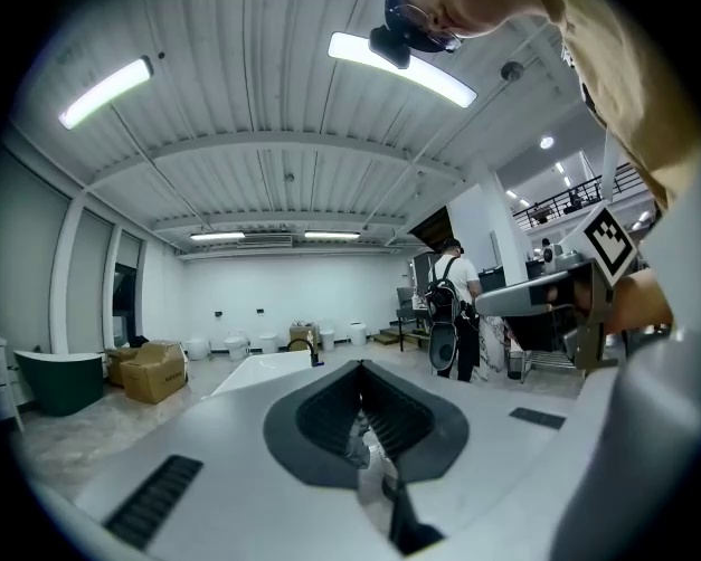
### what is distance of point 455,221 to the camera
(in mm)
2516 millimeters

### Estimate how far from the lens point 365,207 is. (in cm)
306.7 centimeters

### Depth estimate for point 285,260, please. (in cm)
429.0 centimeters

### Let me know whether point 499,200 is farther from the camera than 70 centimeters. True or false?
true

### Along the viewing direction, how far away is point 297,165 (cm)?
192.5 centimeters

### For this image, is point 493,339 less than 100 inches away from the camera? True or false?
true

